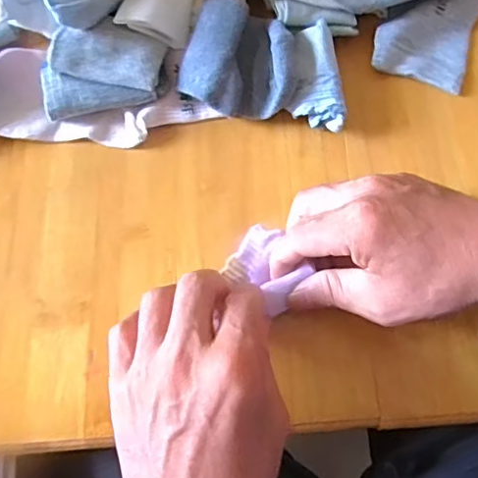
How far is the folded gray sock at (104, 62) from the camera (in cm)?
41.3
